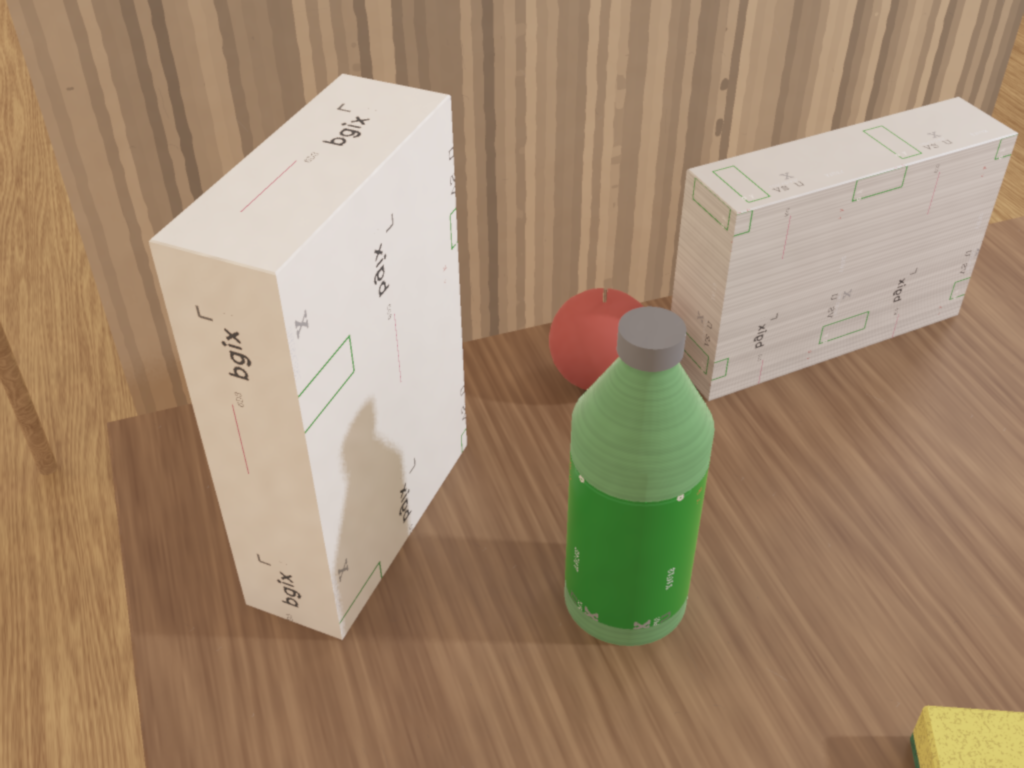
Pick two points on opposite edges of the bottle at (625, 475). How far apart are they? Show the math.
Real size ≈ 6.5 cm
Opposite edges: (569, 473), (706, 479)
Size in pixels = √((706 - 569)² + (479 - 473)²) = 137 px
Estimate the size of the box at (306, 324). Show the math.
Real size ≈ 26.9 cm
Opposite edges: (297, 113), (321, 631)
Size in pixels = √((321 - 297)² + (631 - 113)²) = 519 px
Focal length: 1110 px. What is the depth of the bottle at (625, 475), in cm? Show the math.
Distance from the camera = focal length · real size / size in pixels = 1110 · 6.5 / 137 = 52.7 cm
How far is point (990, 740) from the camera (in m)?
0.521
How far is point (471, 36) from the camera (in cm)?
95.8
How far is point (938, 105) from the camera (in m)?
0.733
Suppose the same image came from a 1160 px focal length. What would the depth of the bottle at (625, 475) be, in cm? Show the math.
Distance from the camera = focal length · real size / size in pixels = 1160 · 6.5 / 137 = 55.0 cm
